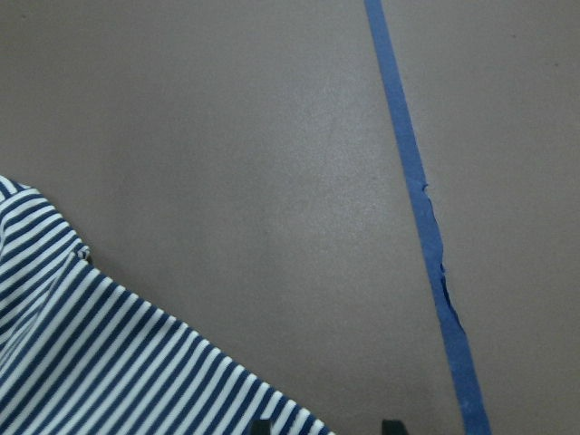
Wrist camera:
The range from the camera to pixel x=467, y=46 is 24.0 centimeters.
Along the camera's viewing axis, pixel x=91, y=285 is 17.7 centimeters out.
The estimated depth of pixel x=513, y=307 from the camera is 18.2 centimeters.
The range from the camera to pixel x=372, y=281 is 18.8 centimeters.
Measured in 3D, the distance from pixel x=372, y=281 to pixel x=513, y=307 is 6.1 centimeters.
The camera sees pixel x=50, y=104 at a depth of 23.4 centimeters.
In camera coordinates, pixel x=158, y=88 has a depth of 23.6 centimeters.
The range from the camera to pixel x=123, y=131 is 22.5 centimeters.
